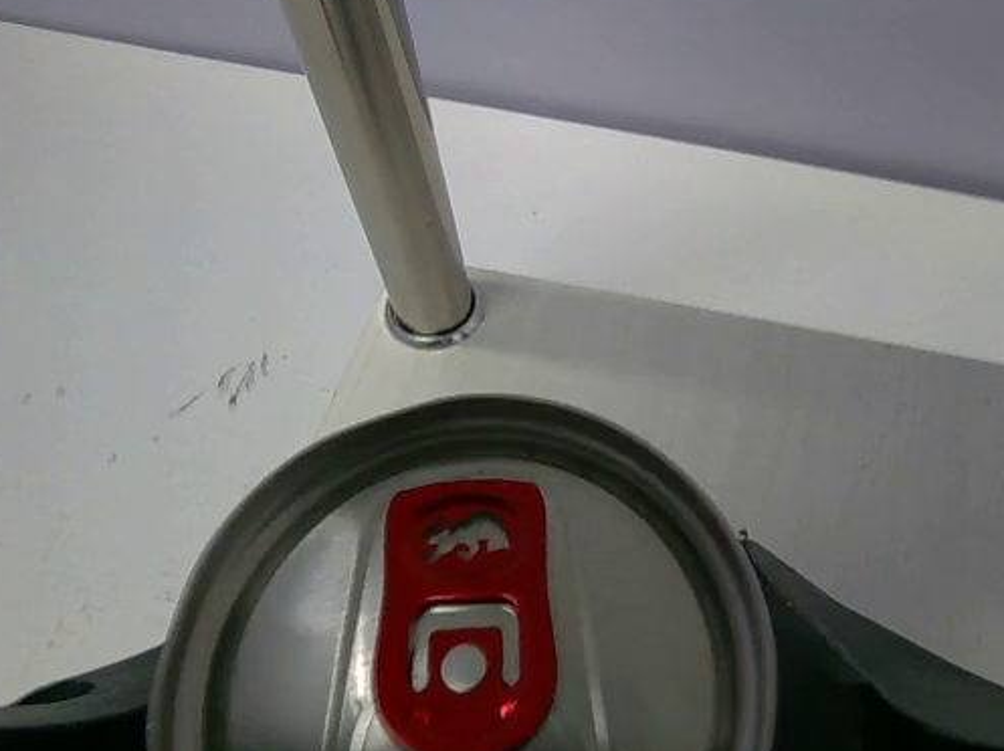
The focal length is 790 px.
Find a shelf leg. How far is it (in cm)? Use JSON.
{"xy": [378, 152], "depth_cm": 18.6}
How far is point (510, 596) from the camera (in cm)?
8.4
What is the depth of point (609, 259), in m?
0.333
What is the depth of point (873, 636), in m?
0.095
